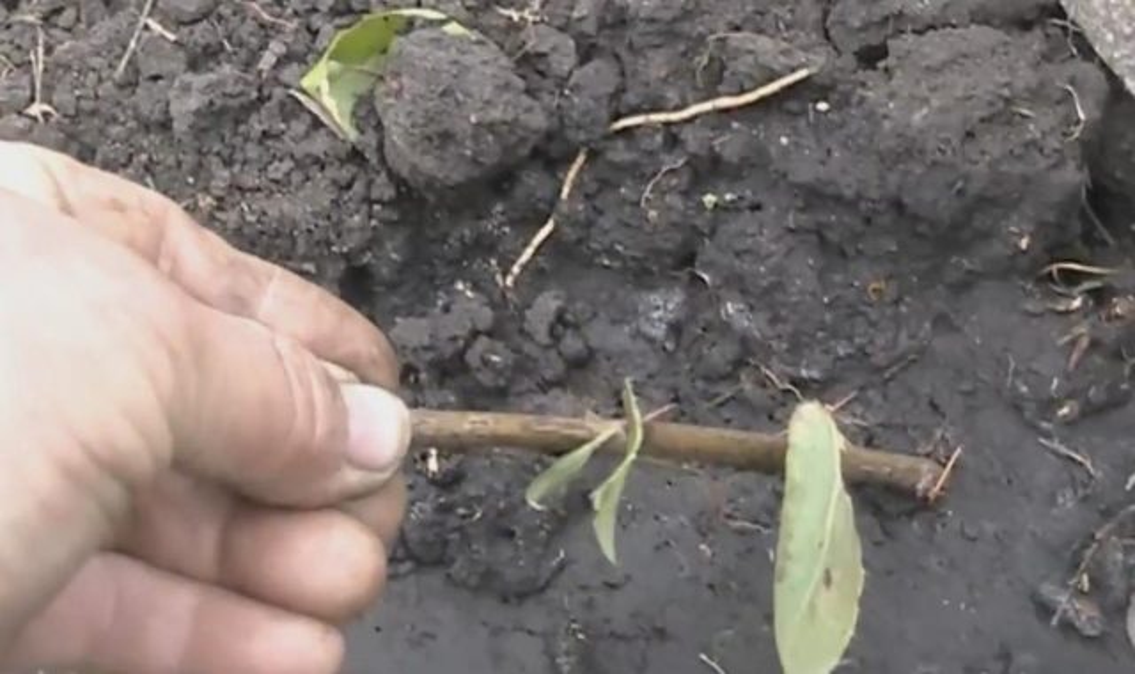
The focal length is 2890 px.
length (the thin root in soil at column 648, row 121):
6.9 cm
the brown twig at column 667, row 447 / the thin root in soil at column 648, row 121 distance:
8.6 cm
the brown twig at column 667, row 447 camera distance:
47.2 cm
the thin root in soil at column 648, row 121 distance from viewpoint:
53.5 cm
